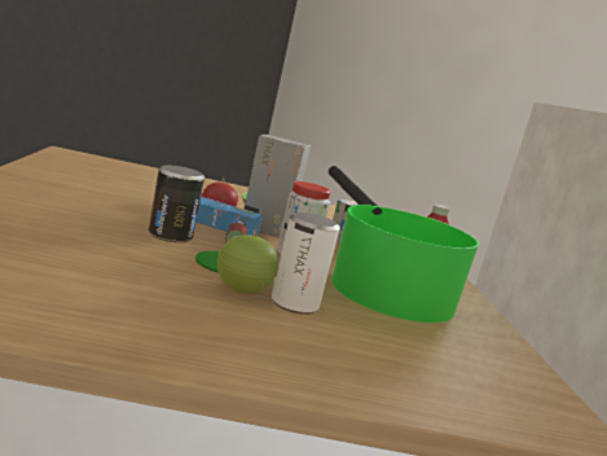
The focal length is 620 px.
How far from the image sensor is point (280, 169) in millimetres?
1114

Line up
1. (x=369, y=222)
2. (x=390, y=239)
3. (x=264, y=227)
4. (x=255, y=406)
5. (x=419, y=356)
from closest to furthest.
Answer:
(x=255, y=406) → (x=419, y=356) → (x=390, y=239) → (x=369, y=222) → (x=264, y=227)

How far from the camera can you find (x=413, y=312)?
0.879 m

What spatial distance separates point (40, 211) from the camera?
0.962 meters

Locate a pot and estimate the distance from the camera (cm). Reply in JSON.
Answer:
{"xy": [399, 262], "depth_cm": 86.1}

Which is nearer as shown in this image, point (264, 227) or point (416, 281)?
point (416, 281)

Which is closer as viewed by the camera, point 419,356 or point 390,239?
point 419,356

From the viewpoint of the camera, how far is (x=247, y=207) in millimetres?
1145

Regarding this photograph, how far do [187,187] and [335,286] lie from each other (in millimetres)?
275

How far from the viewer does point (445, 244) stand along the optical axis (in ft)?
3.335

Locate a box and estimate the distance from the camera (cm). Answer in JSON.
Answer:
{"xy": [275, 179], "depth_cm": 112.0}

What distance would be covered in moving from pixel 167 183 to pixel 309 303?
1.008ft

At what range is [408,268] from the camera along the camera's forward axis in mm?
861

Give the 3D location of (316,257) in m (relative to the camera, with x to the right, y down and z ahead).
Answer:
(0.016, 0.037, 0.786)

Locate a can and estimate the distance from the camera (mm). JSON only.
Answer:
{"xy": [175, 204], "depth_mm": 948}

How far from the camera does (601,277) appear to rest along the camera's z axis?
1119mm

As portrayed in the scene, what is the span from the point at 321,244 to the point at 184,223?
27.9cm

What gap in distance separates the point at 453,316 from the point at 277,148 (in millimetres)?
422

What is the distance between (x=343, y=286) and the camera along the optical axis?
92.0 centimetres

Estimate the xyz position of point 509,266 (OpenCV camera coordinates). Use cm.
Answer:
(47.8, 8.9, 147.2)
